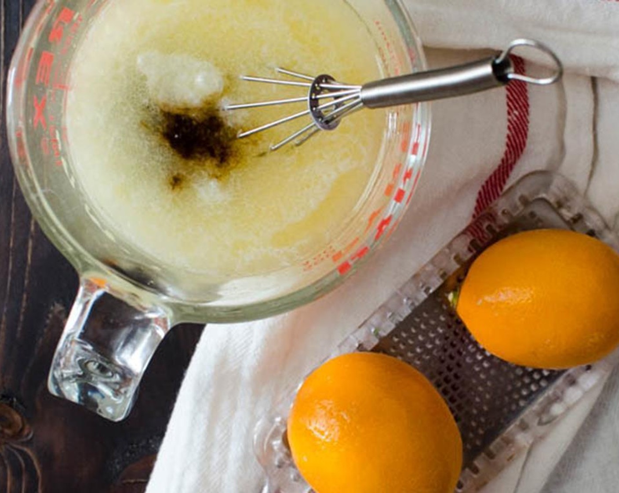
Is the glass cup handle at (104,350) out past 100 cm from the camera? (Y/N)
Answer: N
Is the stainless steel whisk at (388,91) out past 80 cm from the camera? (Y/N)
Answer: N
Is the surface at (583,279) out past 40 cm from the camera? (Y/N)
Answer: Y
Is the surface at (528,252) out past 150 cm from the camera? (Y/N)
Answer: N
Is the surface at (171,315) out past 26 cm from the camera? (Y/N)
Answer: Y
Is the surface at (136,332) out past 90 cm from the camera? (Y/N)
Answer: N
